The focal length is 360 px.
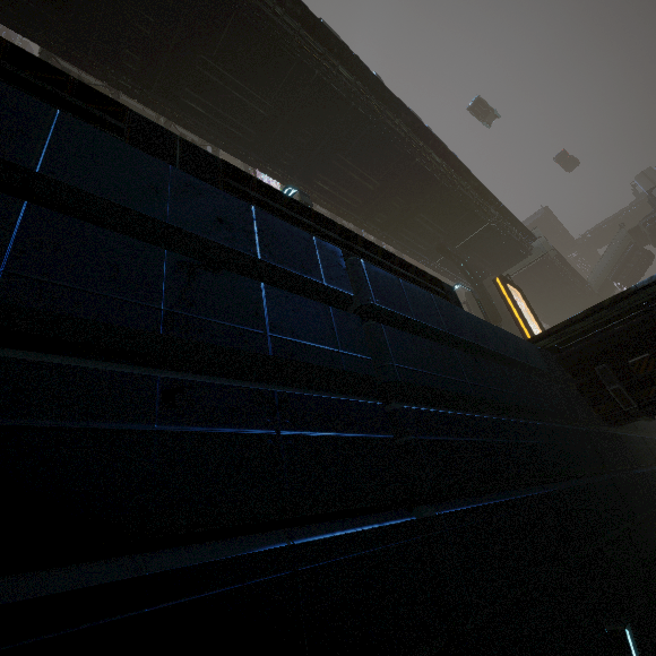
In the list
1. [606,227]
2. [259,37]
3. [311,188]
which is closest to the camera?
[259,37]

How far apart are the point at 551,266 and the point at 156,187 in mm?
36232

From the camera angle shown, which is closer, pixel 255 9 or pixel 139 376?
pixel 139 376

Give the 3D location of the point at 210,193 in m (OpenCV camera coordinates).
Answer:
(-1.00, -1.15, 3.14)

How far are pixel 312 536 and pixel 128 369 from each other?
1411mm

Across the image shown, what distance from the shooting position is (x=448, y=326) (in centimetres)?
513

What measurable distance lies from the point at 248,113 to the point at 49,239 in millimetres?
13860

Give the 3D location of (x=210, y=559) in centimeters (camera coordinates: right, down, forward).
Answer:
(-55, 109, 173)

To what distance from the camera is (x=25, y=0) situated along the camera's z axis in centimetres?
1009

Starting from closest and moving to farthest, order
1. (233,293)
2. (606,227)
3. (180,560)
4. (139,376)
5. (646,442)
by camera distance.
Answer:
(180,560) → (139,376) → (233,293) → (646,442) → (606,227)

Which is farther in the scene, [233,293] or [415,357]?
[415,357]

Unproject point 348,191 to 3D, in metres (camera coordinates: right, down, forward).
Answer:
(1.02, -6.56, 17.36)

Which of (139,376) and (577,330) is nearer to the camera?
(139,376)

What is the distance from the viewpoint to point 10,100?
7.58ft

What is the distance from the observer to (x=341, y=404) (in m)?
2.84

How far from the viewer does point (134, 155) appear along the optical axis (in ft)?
9.08

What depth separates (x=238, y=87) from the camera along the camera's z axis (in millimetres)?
12773

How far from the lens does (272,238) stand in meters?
3.39

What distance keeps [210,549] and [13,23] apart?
16287mm

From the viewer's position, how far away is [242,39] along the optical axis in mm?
11628

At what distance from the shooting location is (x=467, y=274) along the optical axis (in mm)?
21956

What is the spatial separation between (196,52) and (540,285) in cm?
3372

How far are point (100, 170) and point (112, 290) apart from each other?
98 centimetres
